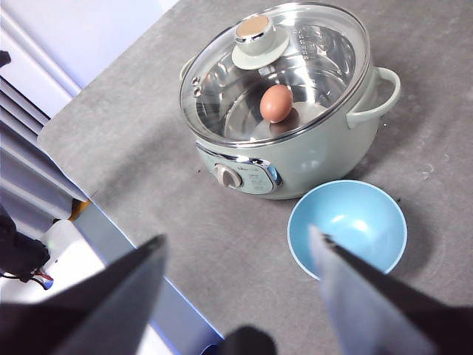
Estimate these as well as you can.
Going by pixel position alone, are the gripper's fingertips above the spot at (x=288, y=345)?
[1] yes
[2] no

[1] yes

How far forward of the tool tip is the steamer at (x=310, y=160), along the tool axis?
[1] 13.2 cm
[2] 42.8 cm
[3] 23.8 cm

[3] 23.8 cm

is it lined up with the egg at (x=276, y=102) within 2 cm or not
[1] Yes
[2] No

[2] No

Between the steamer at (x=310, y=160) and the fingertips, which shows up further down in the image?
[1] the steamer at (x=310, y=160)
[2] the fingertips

[2] the fingertips

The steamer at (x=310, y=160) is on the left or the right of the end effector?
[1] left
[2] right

[2] right

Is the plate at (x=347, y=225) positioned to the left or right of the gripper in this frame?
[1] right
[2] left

[1] right

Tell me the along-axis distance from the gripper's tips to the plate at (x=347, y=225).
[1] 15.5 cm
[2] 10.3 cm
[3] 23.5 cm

[3] 23.5 cm

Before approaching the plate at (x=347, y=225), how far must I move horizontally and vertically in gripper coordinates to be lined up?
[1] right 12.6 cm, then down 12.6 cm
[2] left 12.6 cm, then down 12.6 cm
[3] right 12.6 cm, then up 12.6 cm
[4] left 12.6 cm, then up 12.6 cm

[1] right 12.6 cm, then down 12.6 cm

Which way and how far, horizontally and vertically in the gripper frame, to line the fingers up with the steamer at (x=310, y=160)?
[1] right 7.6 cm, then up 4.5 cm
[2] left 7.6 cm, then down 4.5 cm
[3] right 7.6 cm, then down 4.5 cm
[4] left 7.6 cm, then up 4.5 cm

[3] right 7.6 cm, then down 4.5 cm

